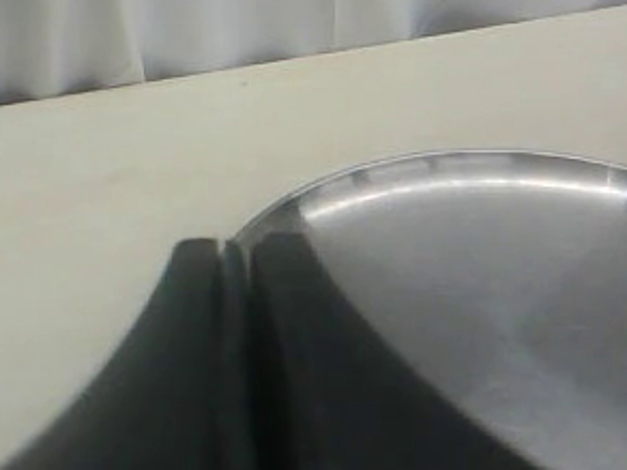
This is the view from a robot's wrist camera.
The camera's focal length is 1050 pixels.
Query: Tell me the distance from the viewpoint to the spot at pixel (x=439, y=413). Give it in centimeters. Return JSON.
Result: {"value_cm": 8.4}
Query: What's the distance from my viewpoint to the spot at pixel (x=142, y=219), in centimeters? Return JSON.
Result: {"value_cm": 54.5}
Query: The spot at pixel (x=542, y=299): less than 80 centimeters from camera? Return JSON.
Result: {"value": true}
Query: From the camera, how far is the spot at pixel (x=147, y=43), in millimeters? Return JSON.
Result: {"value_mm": 677}
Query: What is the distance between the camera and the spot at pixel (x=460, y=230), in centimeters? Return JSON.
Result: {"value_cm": 50.7}
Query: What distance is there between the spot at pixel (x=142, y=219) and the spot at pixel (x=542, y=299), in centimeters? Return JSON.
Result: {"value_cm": 20.4}
